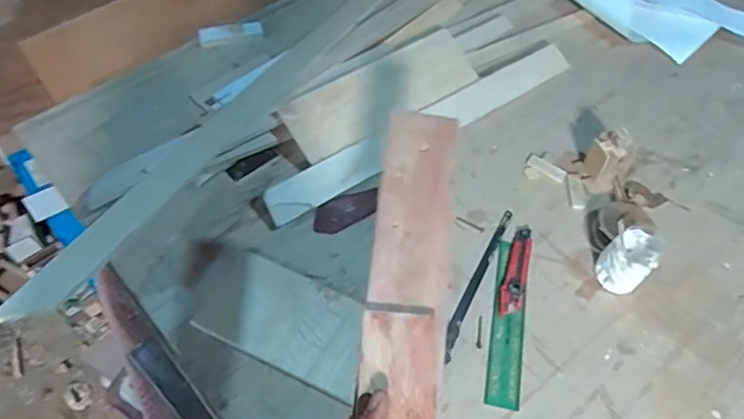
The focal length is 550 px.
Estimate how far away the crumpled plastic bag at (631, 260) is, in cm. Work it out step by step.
Edges: (602, 287), (655, 234)
Physical size across the line of sight ≈ 11.0 cm
Size in pixels = sqrt((655 - 602)^2 + (287 - 234)^2) = 75 px
Distance = focal length * physical size / size in pixels = 550 * 11.0 / 75 = 80.7 cm
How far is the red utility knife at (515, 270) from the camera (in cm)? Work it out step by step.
Edges: (521, 226), (508, 313)
Physical size across the line of sight ≈ 13.2 cm
Size in pixels = sqrt((521 - 508)^2 + (313 - 226)^2) = 88 px
Distance = focal length * physical size / size in pixels = 550 * 13.2 / 88 = 82.5 cm
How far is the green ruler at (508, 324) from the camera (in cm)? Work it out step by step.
Edges: (510, 243), (499, 407)
Physical size across the line of sight ≈ 23.5 cm
Size in pixels = sqrt((510 - 499)^2 + (407 - 243)^2) = 164 px
Distance = focal length * physical size / size in pixels = 550 * 23.5 / 164 = 78.8 cm
